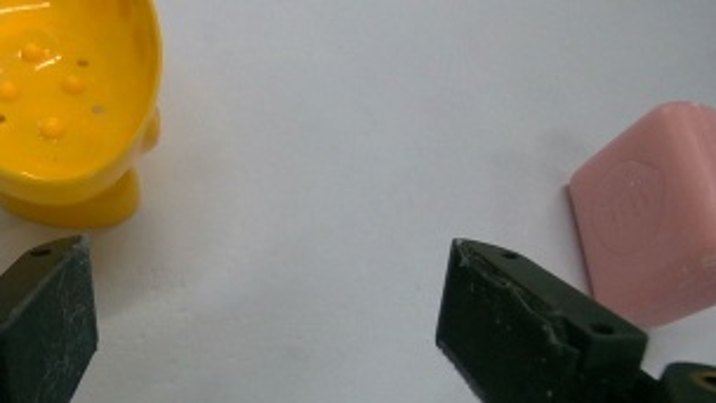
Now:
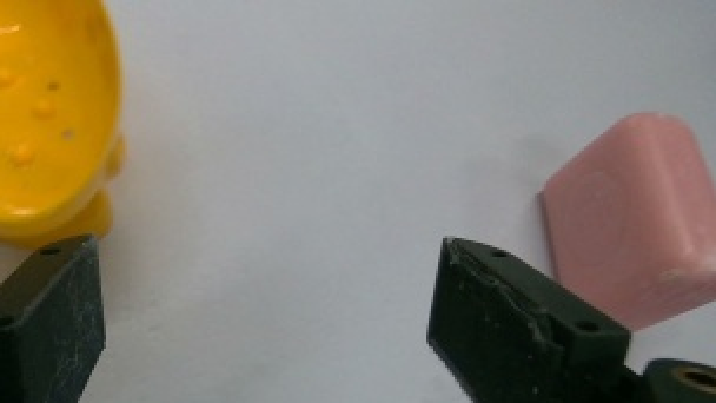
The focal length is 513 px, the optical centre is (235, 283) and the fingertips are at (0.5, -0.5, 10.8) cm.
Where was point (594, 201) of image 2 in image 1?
[626, 190]
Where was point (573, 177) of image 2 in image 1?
[603, 168]
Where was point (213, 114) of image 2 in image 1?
[240, 99]
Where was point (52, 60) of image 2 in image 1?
[83, 37]
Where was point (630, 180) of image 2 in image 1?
[666, 167]
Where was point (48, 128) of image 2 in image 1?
[78, 103]
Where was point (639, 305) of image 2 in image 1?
[679, 292]
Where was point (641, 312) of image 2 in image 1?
[681, 300]
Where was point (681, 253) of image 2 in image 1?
out of view
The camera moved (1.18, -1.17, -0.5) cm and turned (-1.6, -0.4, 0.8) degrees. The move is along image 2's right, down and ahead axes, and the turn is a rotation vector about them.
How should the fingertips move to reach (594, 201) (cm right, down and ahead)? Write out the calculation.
Same point in image 1: (626, 190)
Lens distortion: small
Without the rotation = (626, 190) rotated by (1.6, 0.4, -0.8) degrees = (632, 169)
Disparity in x = 632 - 594 = 38 px
Pixels from centre = 632 - 235 = 397 px
Depth = (focal length * move right - pixels from centre * move ahead) / disparity = (513 * 1.18 - 397 * (-0.5)) / 38 = (605.34 - (-198.5)) / 38 = 803.84 / 38 = 21.2 cm
Right of the camera = (x - centre x) * depth / focal length = (594 - 235) * 21.2 / 513 = 14.8 cm
Down from the camera = (y - centre y) * depth / focal length = (201 - 283) * 21.2 / 513 = -3.4 cm
From the fingertips = (right, down, depth) - fingertips = (14.8, -3.4, 21.2) - (0.5, -0.5, 10.8) = (14.3, -2.9, 10.4) cm
Between the fingers? no
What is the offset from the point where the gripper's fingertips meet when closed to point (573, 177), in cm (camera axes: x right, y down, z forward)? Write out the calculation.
Same point in image 1: (603, 168)
Lens distortion: small
Without the rotation = (603, 168) rotated by (1.6, 0.4, -0.8) degrees = (609, 147)
Disparity in x = 609 - 573 = 36 px
Pixels from centre = 609 - 235 = 374 px
Depth = (focal length * move right - pixels from centre * move ahead) / disparity = (513 * 1.18 - 374 * (-0.5)) / 36 = (605.34 - (-187)) / 36 = 792.34 / 36 = 22.0 cm
Right of the camera = (x - centre x) * depth / focal length = (573 - 235) * 22.0 / 513 = 14.5 cm
Down from the camera = (y - centre y) * depth / focal length = (177 - 283) * 22.0 / 513 = -4.5 cm
From the fingertips = (right, down, depth) - fingertips = (14.5, -4.5, 22.0) - (0.5, -0.5, 10.8) = (14.0, -4.0, 11.2) cm
Between the fingers? no
